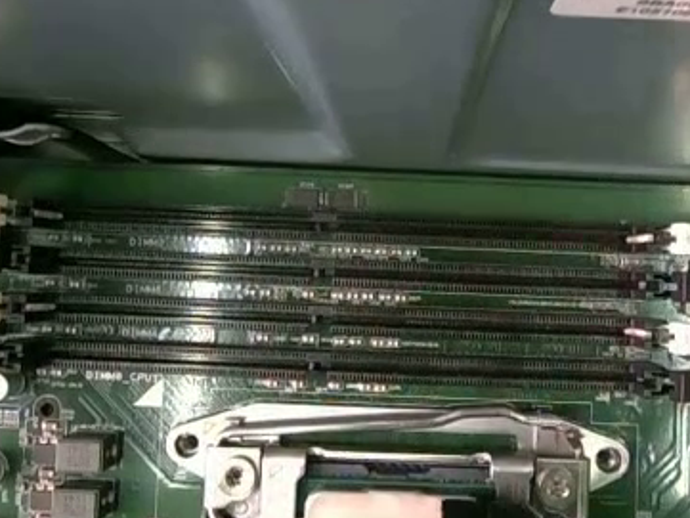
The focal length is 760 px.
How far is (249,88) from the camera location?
4.70 inches

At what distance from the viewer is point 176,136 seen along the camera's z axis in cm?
16.3

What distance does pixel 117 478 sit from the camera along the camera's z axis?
17.7 cm

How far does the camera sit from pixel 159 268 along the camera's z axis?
175mm

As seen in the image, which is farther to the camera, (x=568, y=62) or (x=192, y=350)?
(x=192, y=350)

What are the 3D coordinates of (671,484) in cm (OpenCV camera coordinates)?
(7.4, 5.1, 16.6)

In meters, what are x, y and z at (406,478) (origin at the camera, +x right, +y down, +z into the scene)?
(0.014, 0.048, 0.168)

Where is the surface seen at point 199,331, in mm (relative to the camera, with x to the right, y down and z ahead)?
(-32, 16, 175)

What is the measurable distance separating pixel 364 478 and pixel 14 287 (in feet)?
0.284

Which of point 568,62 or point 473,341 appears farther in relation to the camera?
point 473,341

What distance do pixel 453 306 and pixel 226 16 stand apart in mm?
101

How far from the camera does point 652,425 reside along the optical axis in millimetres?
166

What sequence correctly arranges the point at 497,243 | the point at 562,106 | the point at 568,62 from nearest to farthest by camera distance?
the point at 568,62
the point at 562,106
the point at 497,243

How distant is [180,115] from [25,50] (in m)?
0.039

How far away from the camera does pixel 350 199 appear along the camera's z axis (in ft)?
0.565

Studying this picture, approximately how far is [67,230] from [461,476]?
4.06 inches

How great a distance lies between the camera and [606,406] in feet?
0.549

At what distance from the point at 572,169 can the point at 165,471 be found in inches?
4.43

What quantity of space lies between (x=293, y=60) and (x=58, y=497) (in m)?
0.120

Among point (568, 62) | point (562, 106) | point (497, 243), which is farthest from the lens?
point (497, 243)

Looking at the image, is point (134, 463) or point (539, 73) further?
point (134, 463)

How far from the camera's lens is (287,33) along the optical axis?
85 mm

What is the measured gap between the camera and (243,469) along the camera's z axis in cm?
16.9
